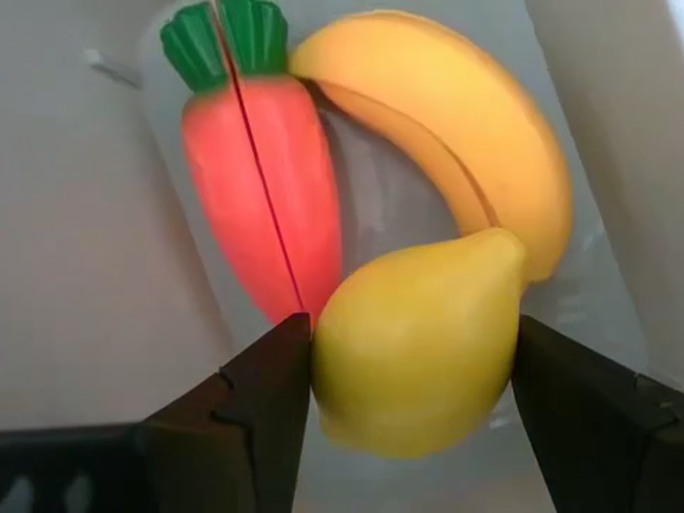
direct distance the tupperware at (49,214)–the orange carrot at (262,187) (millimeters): 45
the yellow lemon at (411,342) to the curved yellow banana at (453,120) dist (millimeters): 55
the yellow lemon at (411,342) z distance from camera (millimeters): 81
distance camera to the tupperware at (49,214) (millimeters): 101
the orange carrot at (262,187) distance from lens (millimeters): 113
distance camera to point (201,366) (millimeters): 132
